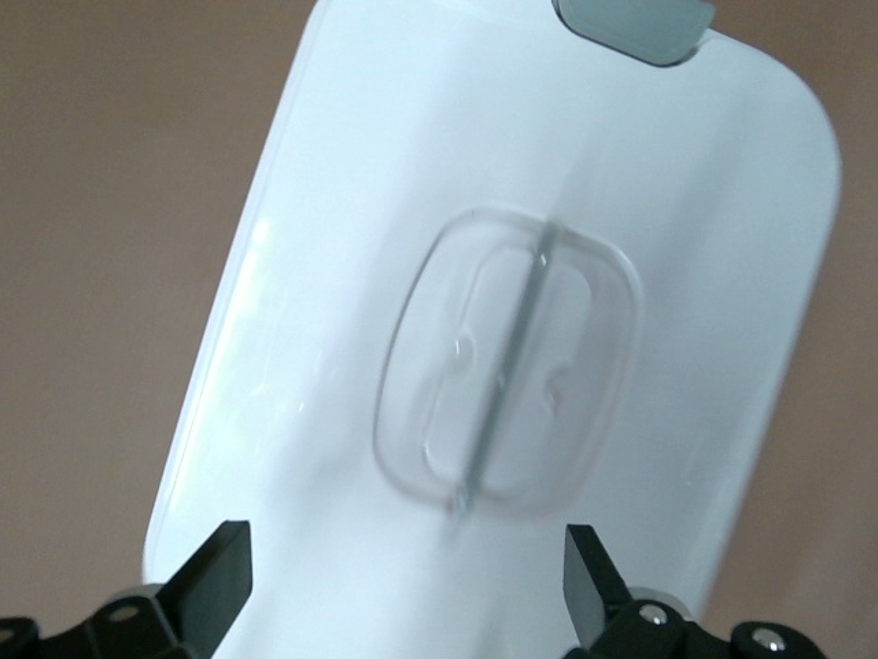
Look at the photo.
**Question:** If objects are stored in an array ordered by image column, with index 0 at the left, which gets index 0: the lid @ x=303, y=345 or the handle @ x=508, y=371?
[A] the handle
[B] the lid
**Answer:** B

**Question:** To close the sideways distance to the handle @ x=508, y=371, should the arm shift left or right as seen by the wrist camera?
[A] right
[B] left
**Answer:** A

